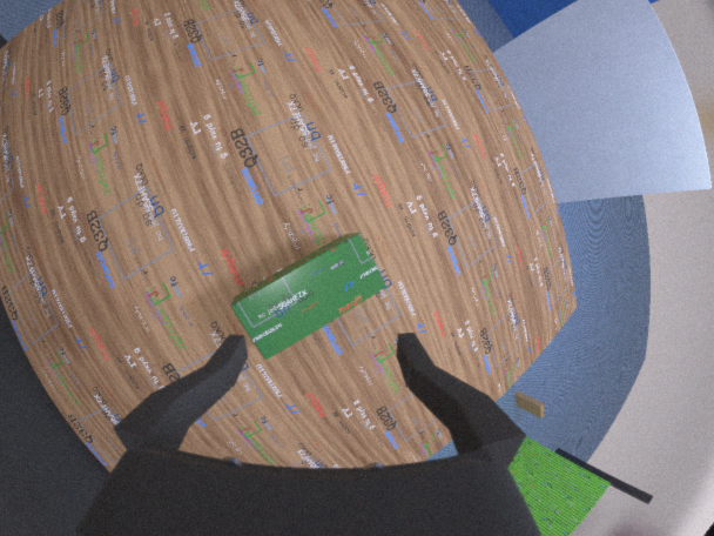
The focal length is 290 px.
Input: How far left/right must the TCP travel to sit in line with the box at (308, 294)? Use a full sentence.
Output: In the left-right direction, the box at (308, 294) is displaced from the claw by 0.7 inches left.
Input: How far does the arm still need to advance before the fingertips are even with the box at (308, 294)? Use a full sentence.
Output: Moving straight along its axis, the tool tip reaches the level of the box at (308, 294) after 4.3 inches.
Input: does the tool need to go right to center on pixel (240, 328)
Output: No
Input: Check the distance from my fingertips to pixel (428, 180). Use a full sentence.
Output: The straight-line distance between the gripper tips and pixel (428, 180) is 10.3 inches.
